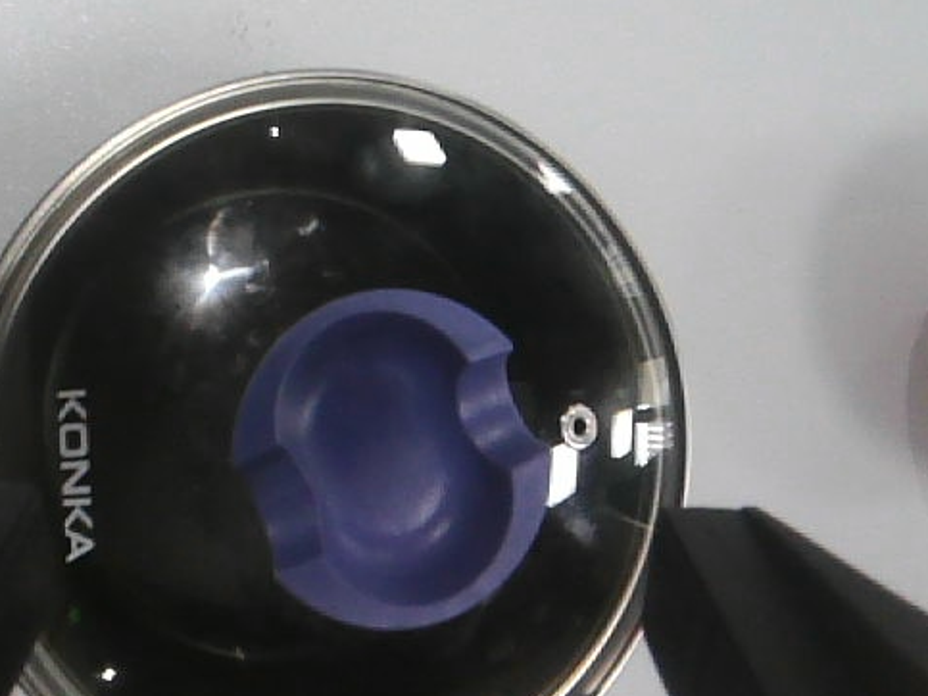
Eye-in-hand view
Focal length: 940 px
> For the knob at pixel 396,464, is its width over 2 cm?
Yes.
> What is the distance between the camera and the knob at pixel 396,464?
17.8 cm.
